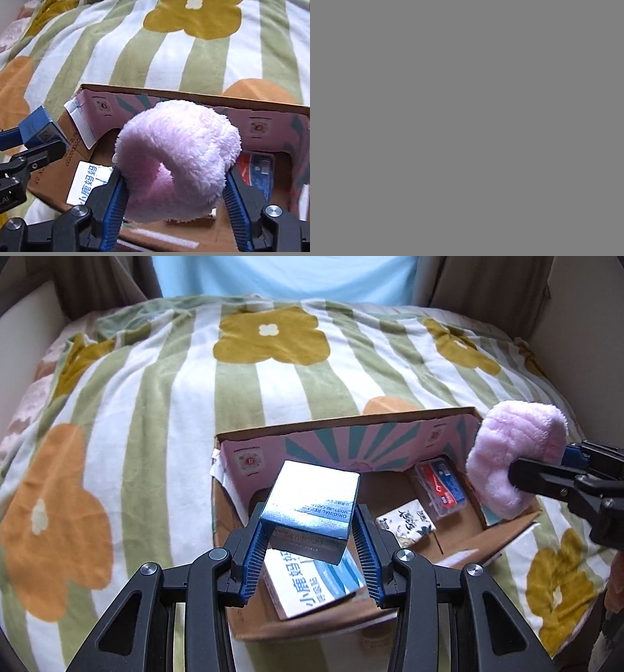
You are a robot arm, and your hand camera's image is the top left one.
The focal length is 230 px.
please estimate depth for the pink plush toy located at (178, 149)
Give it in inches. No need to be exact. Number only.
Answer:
4
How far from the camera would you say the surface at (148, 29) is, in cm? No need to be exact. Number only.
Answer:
50
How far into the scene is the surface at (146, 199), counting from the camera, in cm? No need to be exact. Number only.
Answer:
12
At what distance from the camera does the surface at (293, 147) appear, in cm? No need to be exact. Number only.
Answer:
25
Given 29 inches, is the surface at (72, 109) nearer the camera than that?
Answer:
Yep
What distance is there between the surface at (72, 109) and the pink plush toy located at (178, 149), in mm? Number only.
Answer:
250
